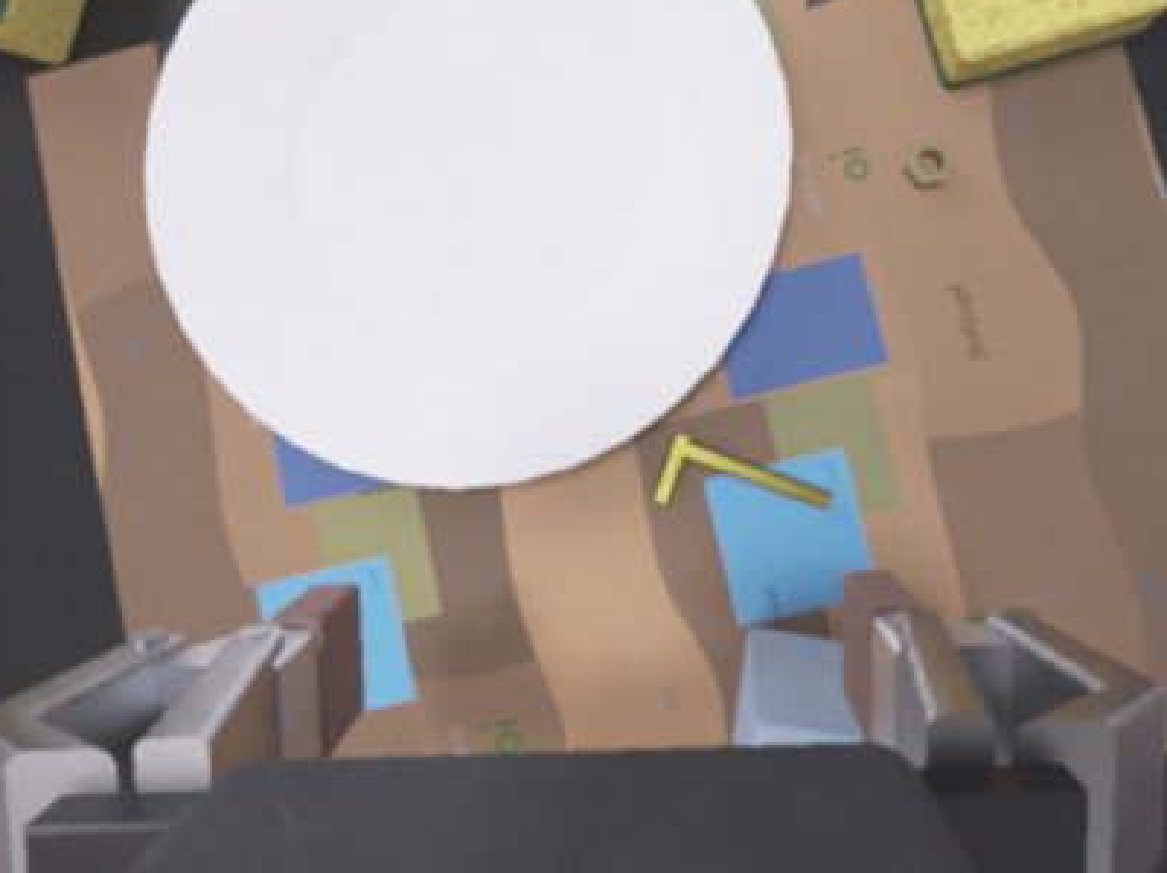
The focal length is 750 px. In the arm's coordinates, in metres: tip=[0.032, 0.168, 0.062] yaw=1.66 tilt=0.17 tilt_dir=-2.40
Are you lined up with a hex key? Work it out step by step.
Hex key: at (734, 469)
Spot straight below the gripper: (661, 537)
Error right in the image: about 0.024 m
Error up in the image: about 0.022 m
Image right, in the arm's axes = (cos(yaw), sin(yaw)) = (cos(1.66), sin(1.66)) = (-0.089, 0.996)
Image up, in the arm's axes = (-sin(yaw), cos(yaw)) = (-0.996, -0.089)
Move = error right * image right + error up * image up = 0.024 * (-0.089, 0.996) + 0.022 * (-0.996, -0.089) = (-0.024, 0.022) m
Goal = tip + move = (0.032, 0.168) + (-0.024, 0.022) = (0.008, 0.190) m
Length of the move = sqrt((-0.024)^2 + 0.022^2) = 0.033 m
Lined up (within 0.02 m)? 0.033 >= 0.02, so no
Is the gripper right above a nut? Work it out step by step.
Nut: at (935, 155)
Spot straight below the gripper: (661, 537)
Error right in the image: about 0.090 m
Error up in the image: about 0.122 m
Image right, in the arm's axes = (cos(yaw), sin(yaw)) = (cos(1.66), sin(1.66)) = (-0.089, 0.996)
Image up, in the arm's axes = (-sin(yaw), cos(yaw)) = (-0.996, -0.089)
Move = error right * image right + error up * image up = 0.090 * (-0.089, 0.996) + 0.122 * (-0.996, -0.089) = (-0.130, 0.079) m
Goal = tip + move = (0.032, 0.168) + (-0.130, 0.079) = (-0.098, 0.247) m
Length of the move = sqrt((-0.130)^2 + 0.079^2) = 0.152 m
Lined up (within 0.02 m)? 0.152 >= 0.02, so no
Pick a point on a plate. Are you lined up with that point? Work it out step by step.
Plate: at (467, 164)
Spot straight below the gripper: (661, 537)
Error right in the image: about -0.064 m
Error up in the image: about 0.125 m
Image right, in the arm's axes = (cos(yaw), sin(yaw)) = (cos(1.66), sin(1.66)) = (-0.089, 0.996)
Image up, in the arm's axes = (-sin(yaw), cos(yaw)) = (-0.996, -0.089)
Move = error right * image right + error up * image up = -0.064 * (-0.089, 0.996) + 0.125 * (-0.996, -0.089) = (-0.119, -0.075) m
Goal = tip + move = (0.032, 0.168) + (-0.119, -0.075) = (-0.087, 0.093) m
Length of the move = sqrt((-0.119)^2 + (-0.075)^2) = 0.141 m
Lined up (within 0.02 m)? 0.141 >= 0.02, so no
